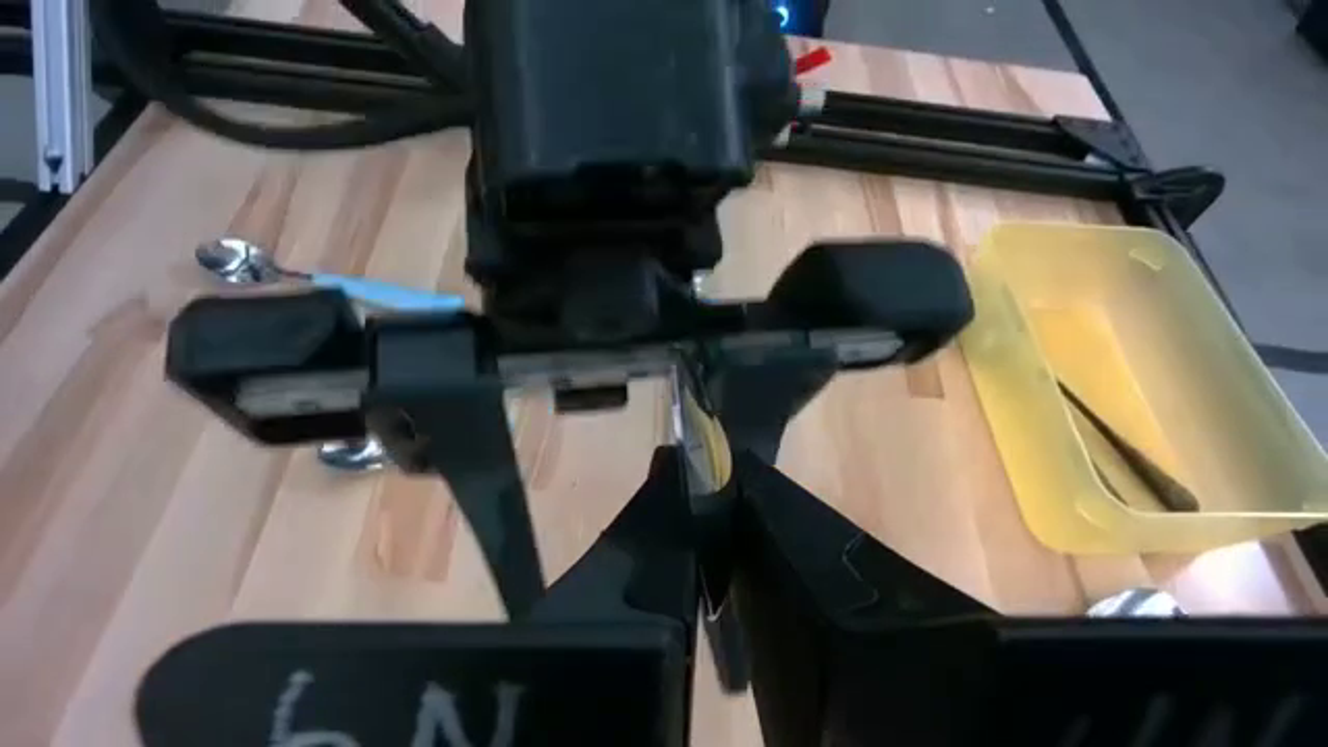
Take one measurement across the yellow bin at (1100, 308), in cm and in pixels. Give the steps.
Actual size ≈ 19.4 cm
Opposite edges: (1077, 226), (1198, 551)
Apparent size = √((1198 − 1077)² + (551 − 226)²) = 347 px
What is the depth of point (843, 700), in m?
0.060
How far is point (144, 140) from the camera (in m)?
0.447
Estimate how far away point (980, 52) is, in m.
2.349
